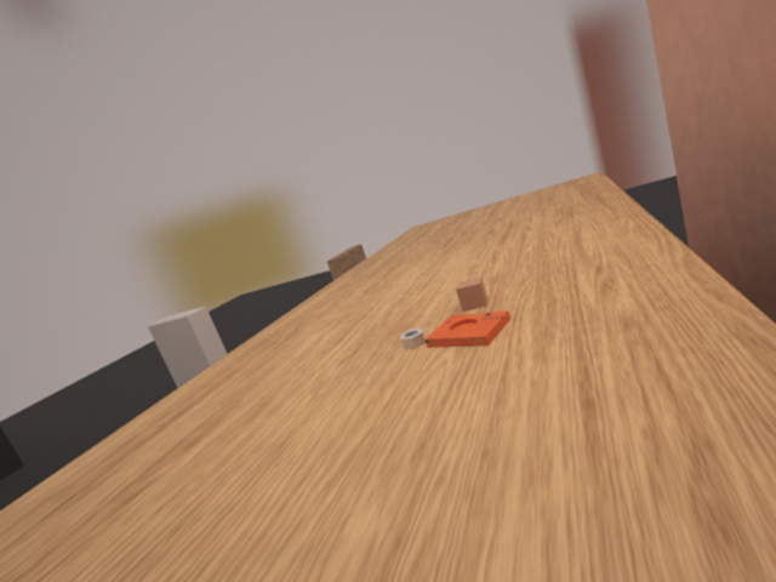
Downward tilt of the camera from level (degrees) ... 13 degrees
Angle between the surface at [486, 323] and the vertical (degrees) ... 89 degrees
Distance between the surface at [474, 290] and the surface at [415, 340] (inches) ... 4 inches
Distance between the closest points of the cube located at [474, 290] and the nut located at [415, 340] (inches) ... 3 inches
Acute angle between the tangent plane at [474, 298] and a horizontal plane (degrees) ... 90 degrees
